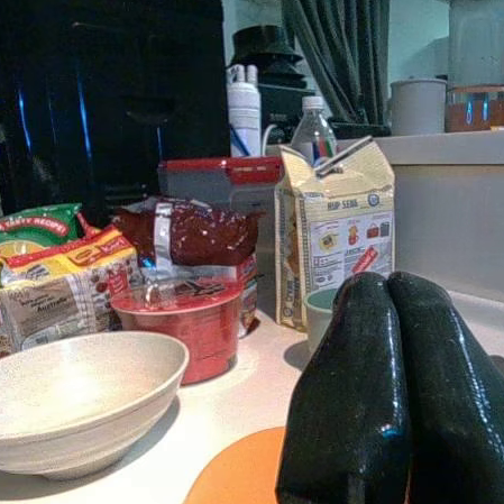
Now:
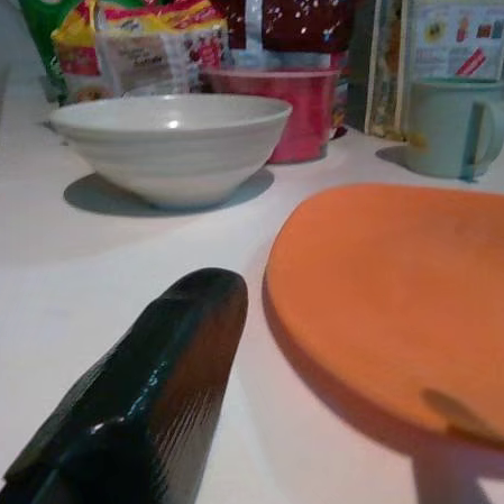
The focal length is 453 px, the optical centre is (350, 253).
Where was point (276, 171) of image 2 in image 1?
[184, 394]
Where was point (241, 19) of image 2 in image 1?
[151, 240]
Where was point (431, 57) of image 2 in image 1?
[328, 261]
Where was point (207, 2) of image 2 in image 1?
[116, 232]
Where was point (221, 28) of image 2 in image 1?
[130, 256]
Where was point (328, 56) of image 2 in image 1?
[234, 268]
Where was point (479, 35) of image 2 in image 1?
[369, 236]
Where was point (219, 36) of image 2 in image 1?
[128, 263]
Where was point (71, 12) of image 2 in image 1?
out of view
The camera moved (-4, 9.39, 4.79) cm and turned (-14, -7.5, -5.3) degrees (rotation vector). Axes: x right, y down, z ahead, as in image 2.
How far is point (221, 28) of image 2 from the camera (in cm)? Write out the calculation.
Same point in image 1: (130, 256)
Lens distortion: small
Corrected for the turn = (130, 256) rotated by (14, 7.5, 5.3) degrees = (199, 129)
Parallax in y = 129 - 28 = 101 px
Pixels from centre = 129 - 253 = -124 px
Depth = (focal length * move down - pixels from centre * move ahead) / parallax = (453 * 9.39 - (-124) * 4.79) / 101 = (4253.67 - (-593.96)) / 101 = 4847.63 / 101 = 48.0 cm
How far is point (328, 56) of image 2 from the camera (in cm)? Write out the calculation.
Same point in image 1: (234, 268)
Lens distortion: small
Corrected for the turn = (234, 268) rotated by (14, 7.5, 5.3) degrees = (298, 149)
Parallax in y = 149 - 56 = 93 px
Pixels from centre = 149 - 253 = -104 px
Depth = (focal length * move down - pixels from centre * move ahead) / parallax = (453 * 9.39 - (-104) * 4.79) / 93 = (4253.67 - (-498.16)) / 93 = 4751.83 / 93 = 51.1 cm
